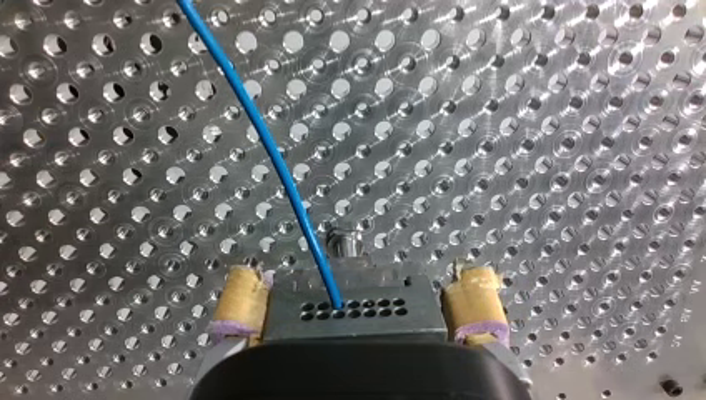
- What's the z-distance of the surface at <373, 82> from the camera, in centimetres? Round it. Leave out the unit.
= 23
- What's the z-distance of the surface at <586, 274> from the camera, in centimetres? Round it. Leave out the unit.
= 28
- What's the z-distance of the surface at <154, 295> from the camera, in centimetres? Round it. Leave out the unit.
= 27
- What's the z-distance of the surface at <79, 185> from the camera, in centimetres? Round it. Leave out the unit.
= 24
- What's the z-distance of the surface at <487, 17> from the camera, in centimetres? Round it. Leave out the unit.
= 22
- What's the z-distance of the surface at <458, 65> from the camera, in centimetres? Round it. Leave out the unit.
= 23
